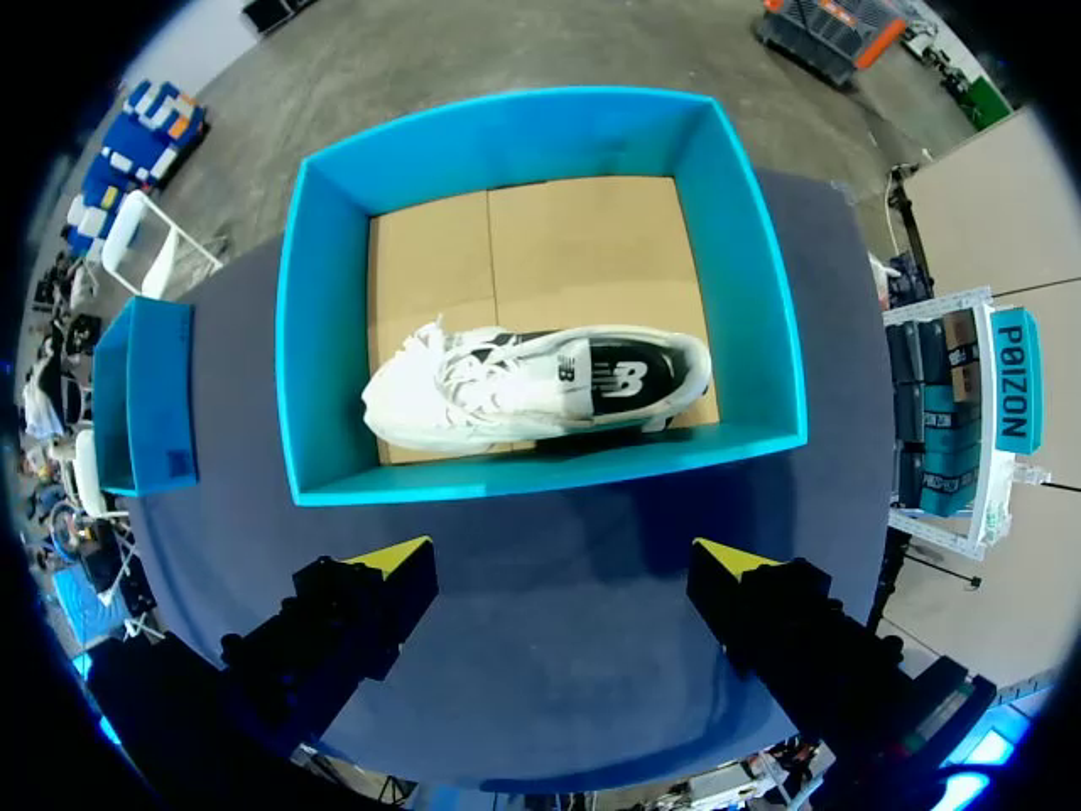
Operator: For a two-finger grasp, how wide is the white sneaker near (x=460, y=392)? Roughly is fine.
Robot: about 3 in
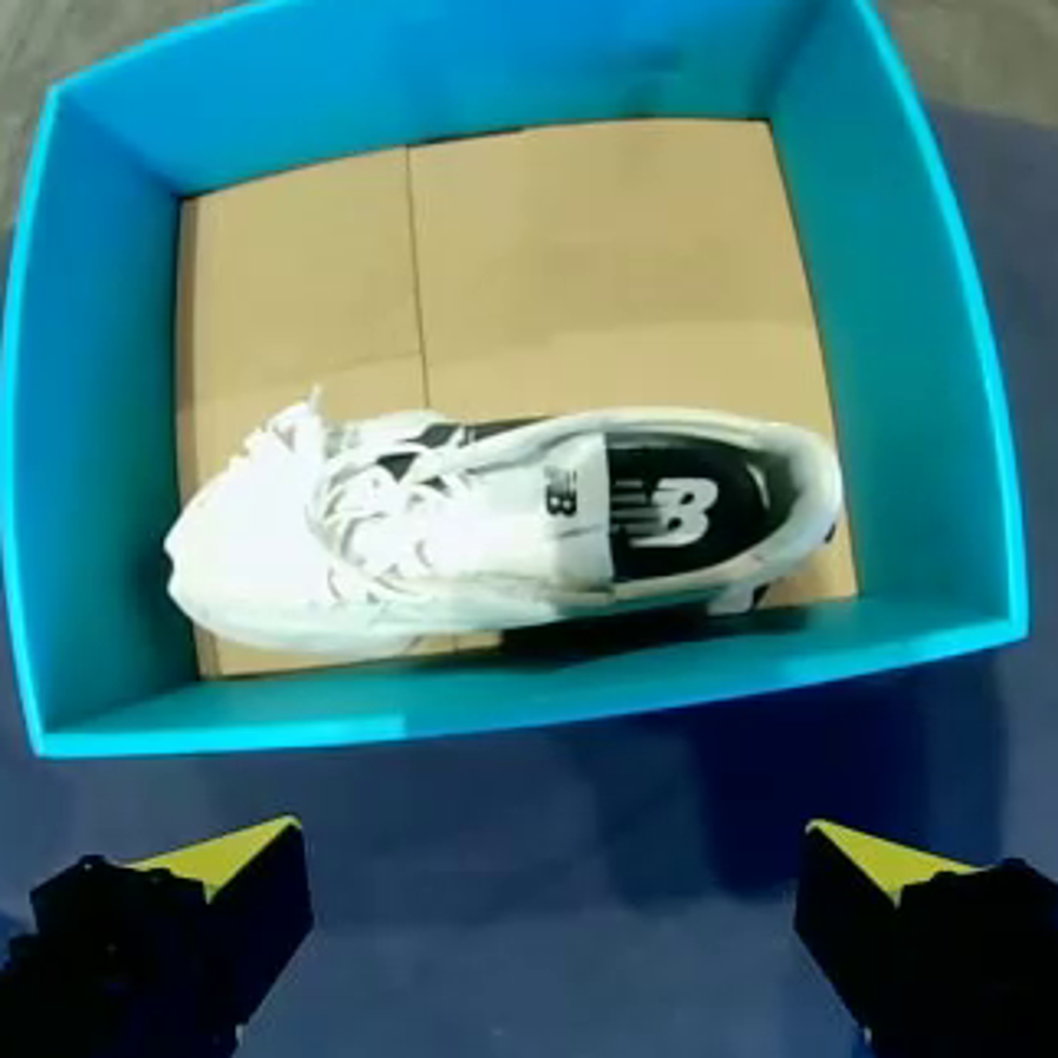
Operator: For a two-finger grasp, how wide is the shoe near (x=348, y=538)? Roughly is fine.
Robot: about 3 in
